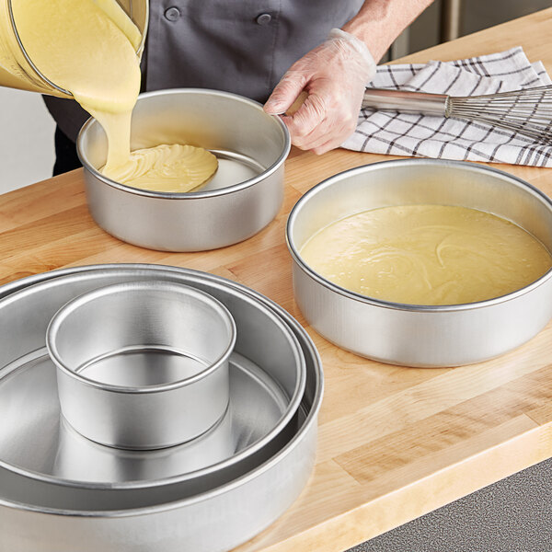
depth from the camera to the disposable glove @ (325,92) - 4ft
